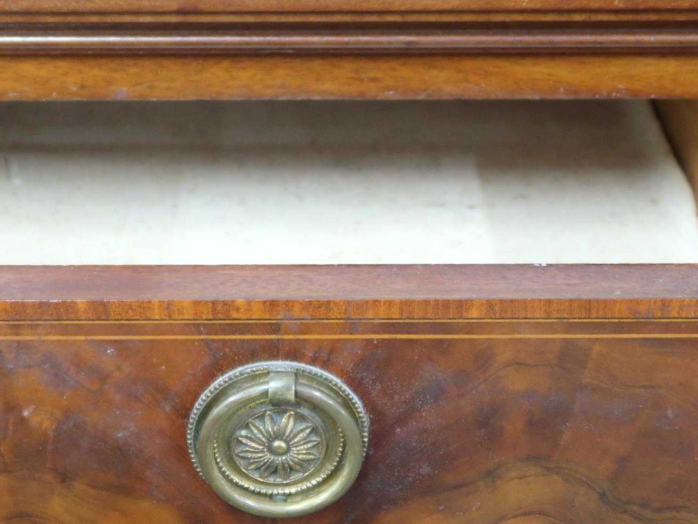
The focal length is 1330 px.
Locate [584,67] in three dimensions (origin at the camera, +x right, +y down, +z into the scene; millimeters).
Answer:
(116, -96, 666)

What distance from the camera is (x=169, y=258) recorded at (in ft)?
2.41

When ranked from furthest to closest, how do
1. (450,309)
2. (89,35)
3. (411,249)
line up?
(411,249) > (89,35) > (450,309)

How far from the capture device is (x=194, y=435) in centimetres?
56

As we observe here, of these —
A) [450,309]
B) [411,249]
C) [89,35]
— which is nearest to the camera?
[450,309]

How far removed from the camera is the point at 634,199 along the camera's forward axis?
31.6 inches

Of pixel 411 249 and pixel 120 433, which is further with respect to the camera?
pixel 411 249

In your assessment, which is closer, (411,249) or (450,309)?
(450,309)

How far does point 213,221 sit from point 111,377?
23 centimetres

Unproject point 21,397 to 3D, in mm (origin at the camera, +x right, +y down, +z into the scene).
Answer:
(-138, 57, 555)

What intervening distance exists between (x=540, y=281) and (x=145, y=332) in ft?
0.53

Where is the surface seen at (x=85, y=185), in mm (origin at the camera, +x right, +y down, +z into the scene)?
(-160, -46, 801)

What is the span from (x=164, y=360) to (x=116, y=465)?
6cm

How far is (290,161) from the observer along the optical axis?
83 centimetres

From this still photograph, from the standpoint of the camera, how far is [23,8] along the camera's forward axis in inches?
24.4

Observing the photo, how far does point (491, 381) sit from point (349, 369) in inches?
2.4

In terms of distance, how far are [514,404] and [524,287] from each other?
0.19ft

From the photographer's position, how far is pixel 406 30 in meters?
0.64

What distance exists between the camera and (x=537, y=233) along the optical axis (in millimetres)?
770

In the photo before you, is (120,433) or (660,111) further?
(660,111)

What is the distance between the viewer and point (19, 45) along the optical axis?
0.64 meters

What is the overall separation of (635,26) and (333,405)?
25 centimetres

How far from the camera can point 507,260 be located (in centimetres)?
75
